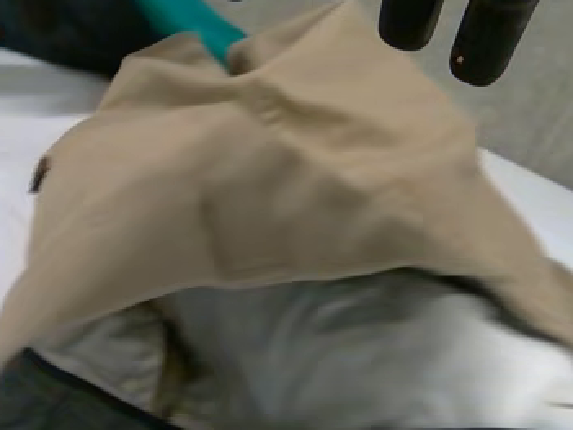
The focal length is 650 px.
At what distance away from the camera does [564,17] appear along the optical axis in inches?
25.76

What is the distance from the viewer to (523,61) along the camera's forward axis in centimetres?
68.1

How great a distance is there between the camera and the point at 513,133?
2.294ft

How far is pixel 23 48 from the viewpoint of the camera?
0.491 meters

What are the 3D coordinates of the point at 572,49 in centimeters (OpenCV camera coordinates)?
(27.3, -15.9, 65.6)

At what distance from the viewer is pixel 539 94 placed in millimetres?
679

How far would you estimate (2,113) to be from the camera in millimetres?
381

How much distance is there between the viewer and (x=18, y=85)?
0.430m

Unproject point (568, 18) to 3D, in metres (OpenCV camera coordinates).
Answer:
(0.268, -0.187, 0.652)

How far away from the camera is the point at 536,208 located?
56.5 cm

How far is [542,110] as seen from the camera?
681 millimetres
